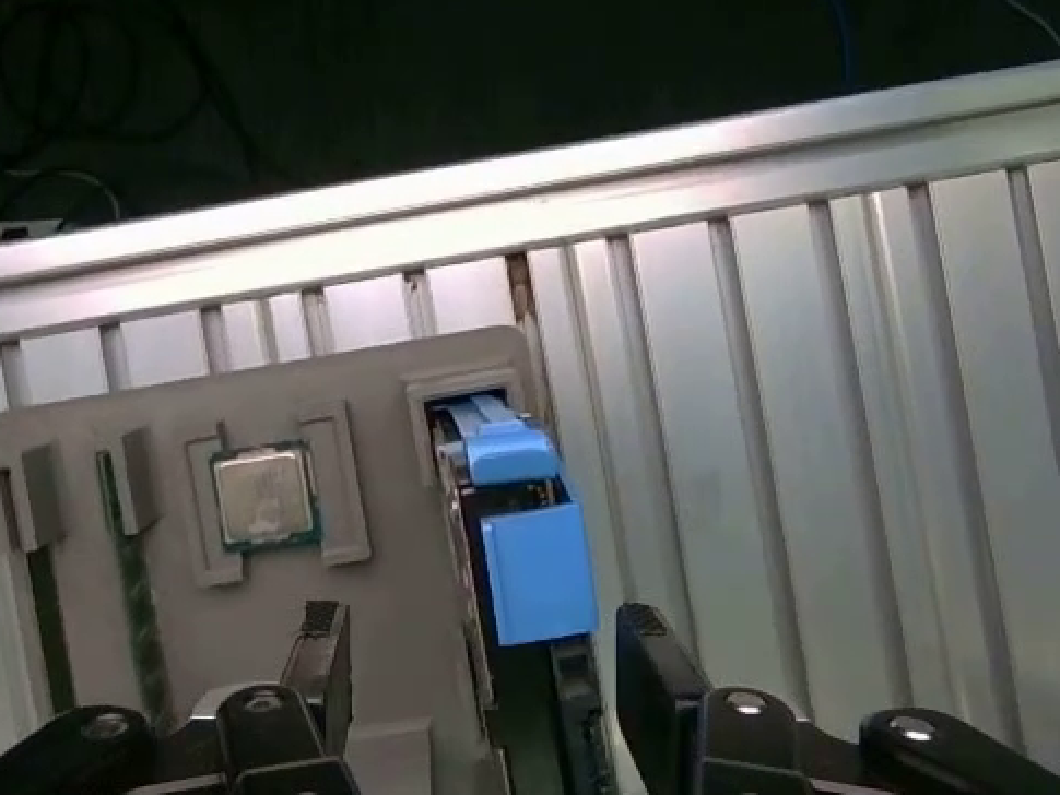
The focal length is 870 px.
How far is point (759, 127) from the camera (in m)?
0.333
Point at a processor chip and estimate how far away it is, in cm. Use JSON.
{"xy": [263, 485], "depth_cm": 31.2}
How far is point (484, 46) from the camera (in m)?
1.163
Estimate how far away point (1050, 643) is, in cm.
33.3
